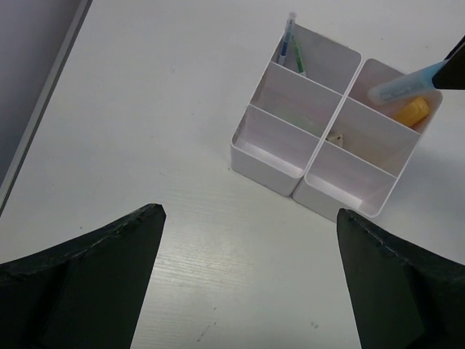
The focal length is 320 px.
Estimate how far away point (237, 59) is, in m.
0.50
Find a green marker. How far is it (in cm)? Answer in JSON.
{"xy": [295, 43], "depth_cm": 37.5}
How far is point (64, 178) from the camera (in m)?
0.41
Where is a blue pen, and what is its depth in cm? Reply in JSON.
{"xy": [289, 27], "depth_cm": 35.3}
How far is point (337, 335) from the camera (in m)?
0.37
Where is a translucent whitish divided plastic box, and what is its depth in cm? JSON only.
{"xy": [280, 149], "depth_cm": 42.2}
